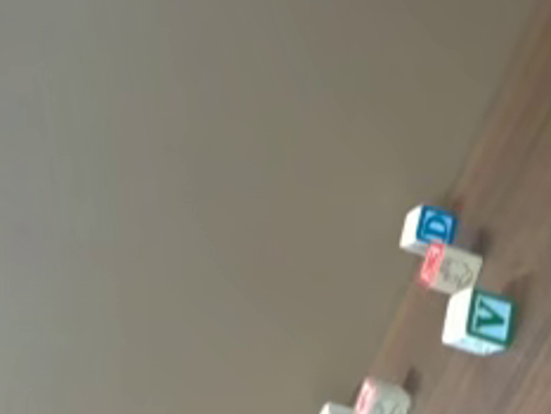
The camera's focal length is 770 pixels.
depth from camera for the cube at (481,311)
44.6 cm

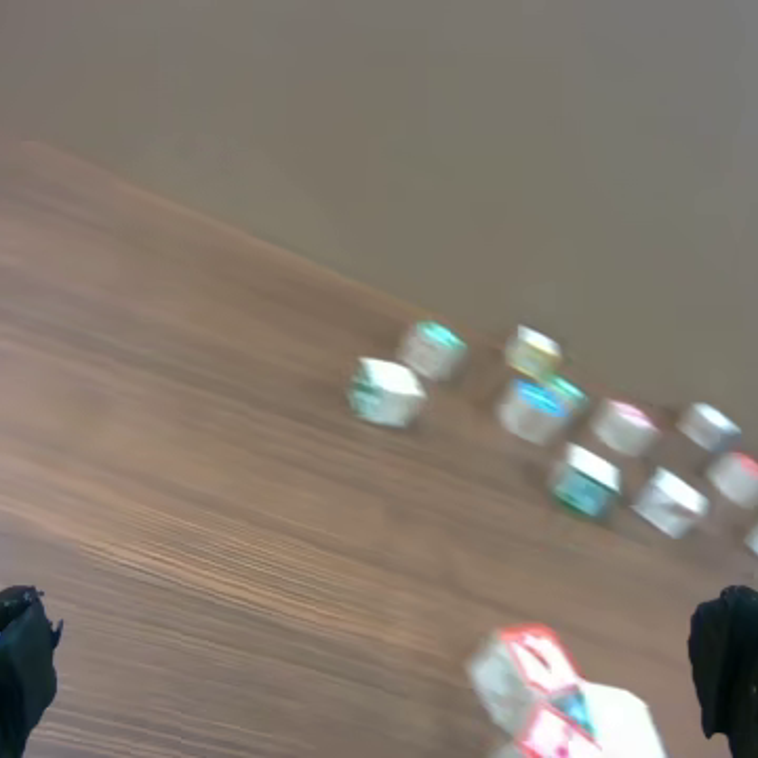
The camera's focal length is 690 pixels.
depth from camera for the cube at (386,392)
42.4 cm

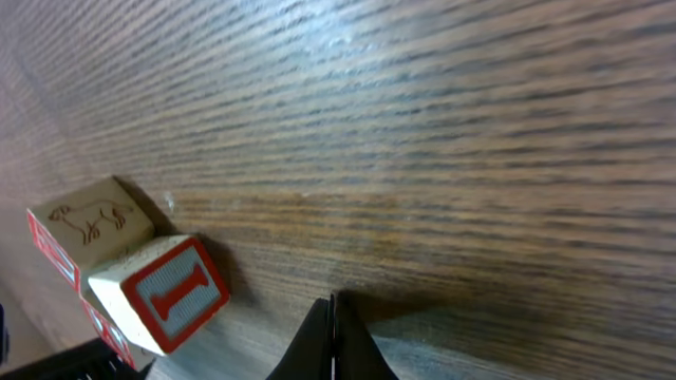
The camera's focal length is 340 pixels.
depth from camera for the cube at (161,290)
10.9 cm

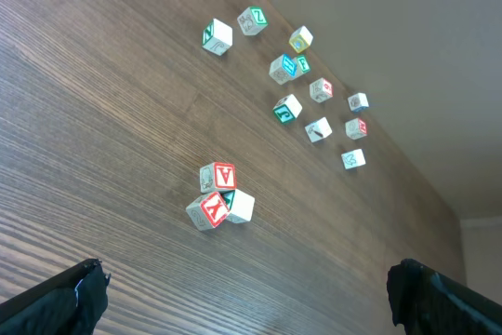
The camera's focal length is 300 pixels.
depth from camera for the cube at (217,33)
39.1 cm

